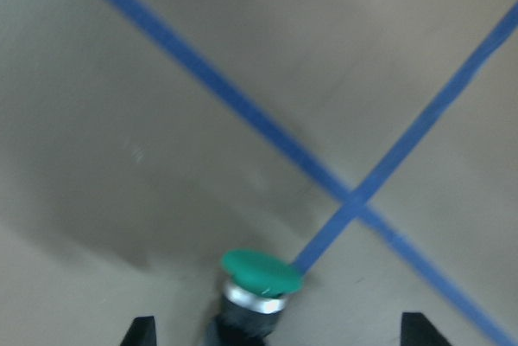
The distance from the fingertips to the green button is 25 mm.
